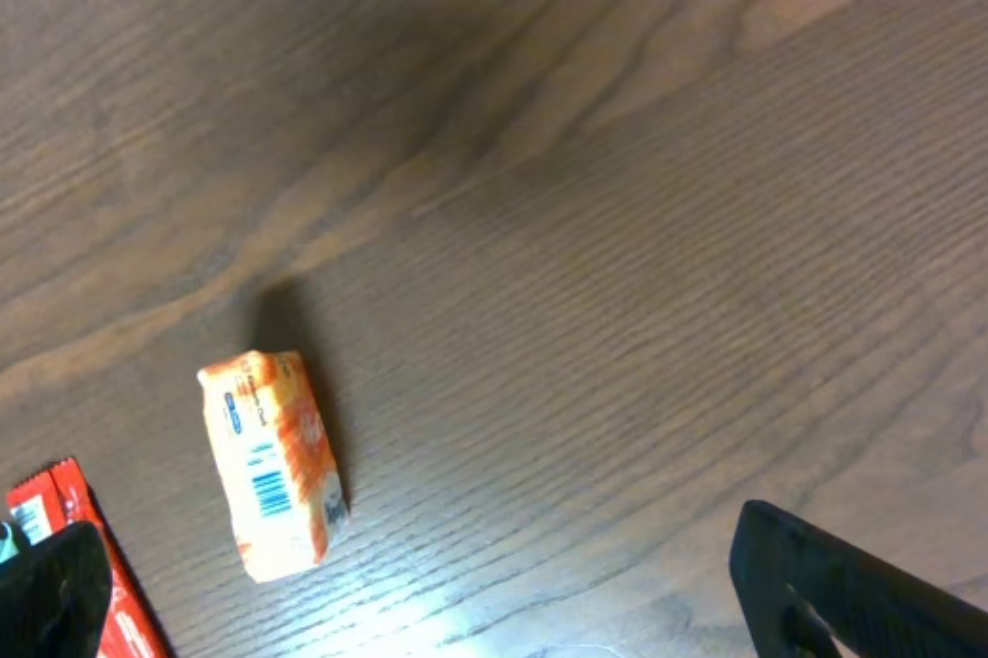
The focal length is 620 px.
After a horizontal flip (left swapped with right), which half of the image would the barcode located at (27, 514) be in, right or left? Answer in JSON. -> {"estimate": "right"}
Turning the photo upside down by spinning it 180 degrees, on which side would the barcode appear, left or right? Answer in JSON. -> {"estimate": "right"}
